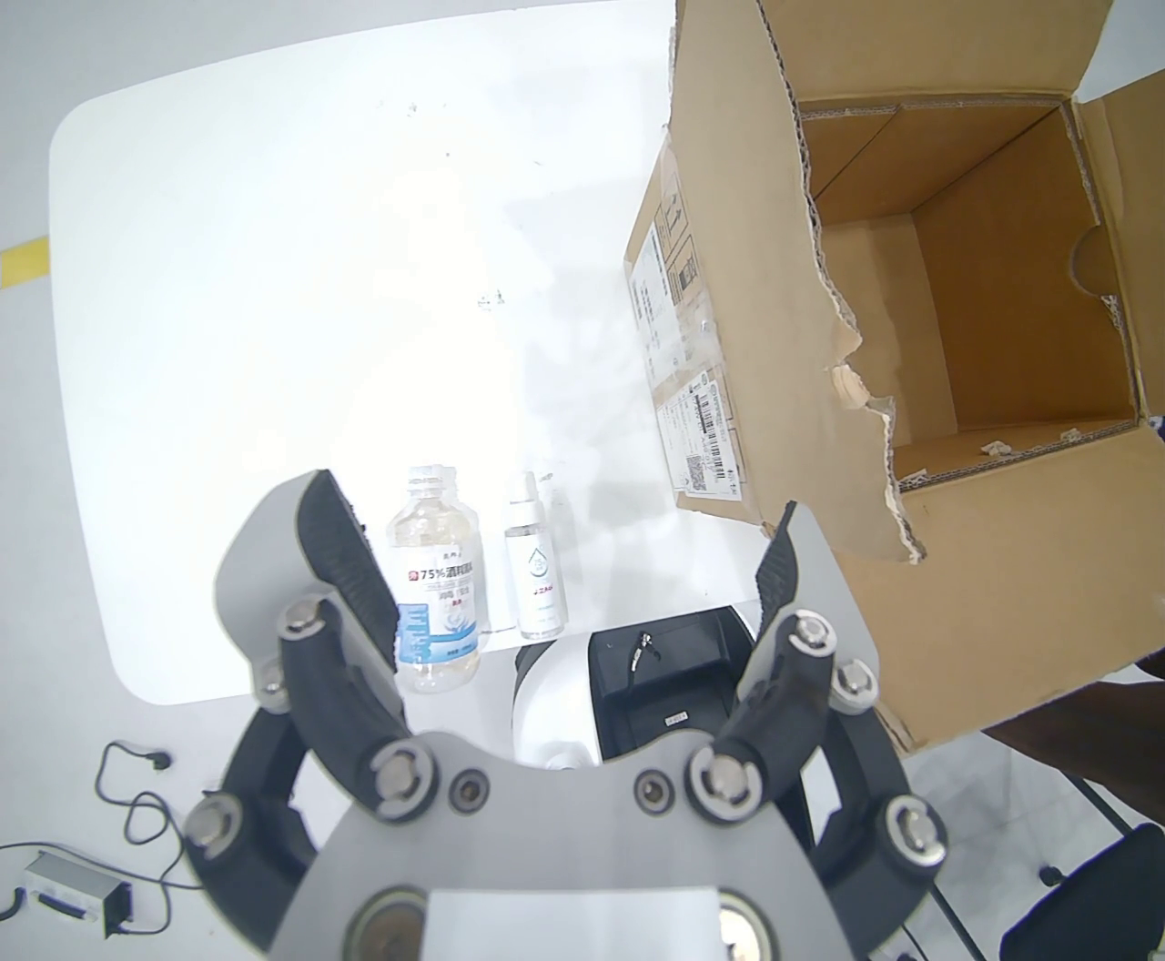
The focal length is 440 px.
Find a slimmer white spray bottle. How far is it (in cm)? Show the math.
Pixel: (535, 581)
Endpoints: (519, 472), (545, 639)
Size in the image = √((545 − 519)² + (639 − 472)²) = 169 px
Actual size ≈ 14.6 cm
Distance = focal length × actual size ÷ size in the image = 440 × 14.6 ÷ 169 = 38.0 cm
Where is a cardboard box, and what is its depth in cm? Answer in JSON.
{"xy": [965, 285], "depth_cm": 36.9}
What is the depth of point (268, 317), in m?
0.381
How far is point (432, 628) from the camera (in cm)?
32.9
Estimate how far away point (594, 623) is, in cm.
40.3
